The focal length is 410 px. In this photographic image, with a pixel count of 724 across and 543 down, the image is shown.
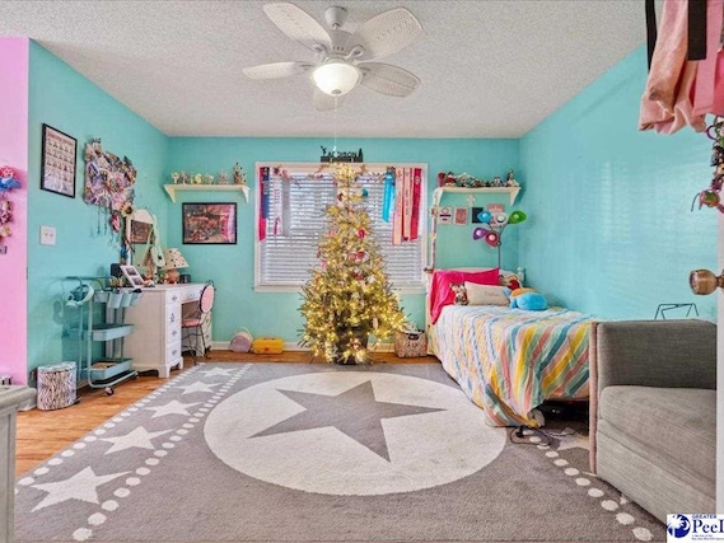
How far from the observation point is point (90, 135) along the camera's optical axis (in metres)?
3.28

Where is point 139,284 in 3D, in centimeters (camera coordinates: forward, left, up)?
(359, 198, -11)

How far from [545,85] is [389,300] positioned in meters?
2.24

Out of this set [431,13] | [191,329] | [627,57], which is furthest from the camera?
[191,329]

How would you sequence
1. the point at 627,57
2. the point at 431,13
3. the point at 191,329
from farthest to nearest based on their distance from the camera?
the point at 191,329
the point at 627,57
the point at 431,13

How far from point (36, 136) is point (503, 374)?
3.42 m

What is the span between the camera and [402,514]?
1.60m

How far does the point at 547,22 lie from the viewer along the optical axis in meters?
2.52

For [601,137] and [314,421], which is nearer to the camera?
[314,421]

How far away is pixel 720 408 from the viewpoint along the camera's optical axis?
0.91m

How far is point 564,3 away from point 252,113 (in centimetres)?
269

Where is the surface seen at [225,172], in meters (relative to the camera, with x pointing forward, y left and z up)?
(4.66, 1.57, 1.14)

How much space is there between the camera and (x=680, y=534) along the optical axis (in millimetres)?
1166

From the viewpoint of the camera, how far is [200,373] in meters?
3.62

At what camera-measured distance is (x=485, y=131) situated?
4.51 meters

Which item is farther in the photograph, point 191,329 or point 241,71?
point 191,329

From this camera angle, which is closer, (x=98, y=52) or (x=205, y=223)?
(x=98, y=52)

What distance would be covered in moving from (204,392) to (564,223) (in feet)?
11.1

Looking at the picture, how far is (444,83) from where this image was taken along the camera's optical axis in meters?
3.30

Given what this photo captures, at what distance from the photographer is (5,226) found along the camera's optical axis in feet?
8.61

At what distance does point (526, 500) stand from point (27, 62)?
3800 millimetres

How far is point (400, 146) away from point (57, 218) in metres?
3.38

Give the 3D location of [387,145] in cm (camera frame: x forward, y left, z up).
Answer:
(472, -28, 144)
